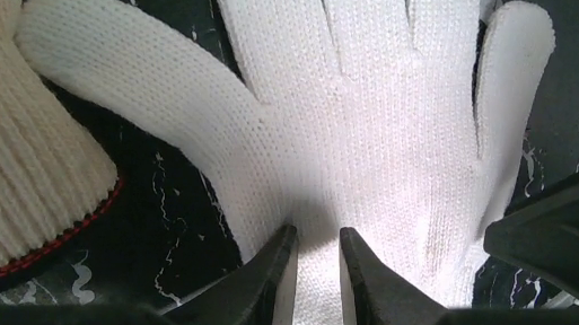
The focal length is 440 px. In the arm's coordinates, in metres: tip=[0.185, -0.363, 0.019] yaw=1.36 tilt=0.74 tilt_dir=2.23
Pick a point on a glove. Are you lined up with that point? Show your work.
Glove: pixel (353, 123)
Where the gripper would land if lowered vertically: (313, 234)
Offset right in the image ≈ 0.015 m
Offset up in the image ≈ 0.036 m
Image right, in the arm's axes = (cos(yaw), sin(yaw)) = (cos(1.36), sin(1.36)) = (0.209, 0.978)
Image up, in the arm's axes = (-sin(yaw), cos(yaw)) = (-0.978, 0.209)
Move = offset right × image right + offset up × image up = 0.015 × (0.209, 0.978) + 0.036 × (-0.978, 0.209) = (-0.032, 0.022) m
New position = tip + move = (0.185, -0.363) + (-0.032, 0.022) = (0.153, -0.341) m
Distance to move = √((-0.032)² + 0.022²) = 0.039 m
Lined up (within 0.02 m)? 0.039 ≥ 0.02, so no
